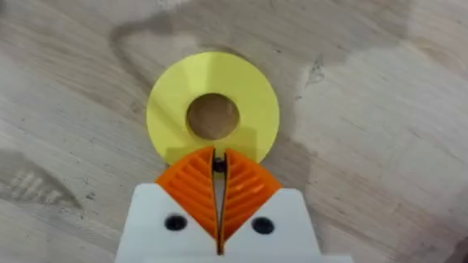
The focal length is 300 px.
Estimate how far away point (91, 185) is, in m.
0.23
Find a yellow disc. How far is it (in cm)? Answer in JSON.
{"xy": [216, 73], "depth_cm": 19.2}
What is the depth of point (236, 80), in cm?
19.3
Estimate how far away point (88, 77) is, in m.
0.21
